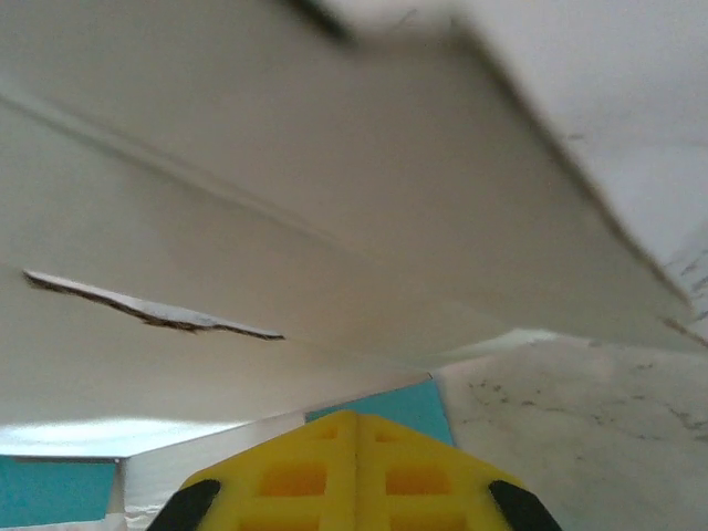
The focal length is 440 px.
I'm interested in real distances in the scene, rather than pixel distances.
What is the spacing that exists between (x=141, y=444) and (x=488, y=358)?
0.170 metres

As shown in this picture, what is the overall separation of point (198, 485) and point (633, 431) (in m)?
0.078

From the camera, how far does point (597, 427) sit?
0.085 m

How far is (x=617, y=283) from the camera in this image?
86 mm

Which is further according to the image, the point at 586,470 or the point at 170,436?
the point at 170,436

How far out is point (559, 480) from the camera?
0.293ft

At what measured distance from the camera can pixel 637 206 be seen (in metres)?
0.083

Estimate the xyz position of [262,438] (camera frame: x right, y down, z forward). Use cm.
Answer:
(-3.3, 6.1, 15.7)

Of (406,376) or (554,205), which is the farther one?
(406,376)

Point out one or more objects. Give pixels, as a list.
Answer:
- raised pale panel [332, 166]

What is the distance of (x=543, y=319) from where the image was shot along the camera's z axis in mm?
94

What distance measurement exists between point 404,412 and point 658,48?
97 mm

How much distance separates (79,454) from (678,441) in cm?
24.3

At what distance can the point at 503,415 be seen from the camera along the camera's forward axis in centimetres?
9.8

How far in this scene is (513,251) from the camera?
0.098 metres

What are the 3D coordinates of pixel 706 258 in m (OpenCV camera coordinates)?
(0.062, -0.002, 0.076)

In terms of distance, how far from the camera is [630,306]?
0.275 feet

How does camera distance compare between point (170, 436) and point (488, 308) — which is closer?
point (488, 308)
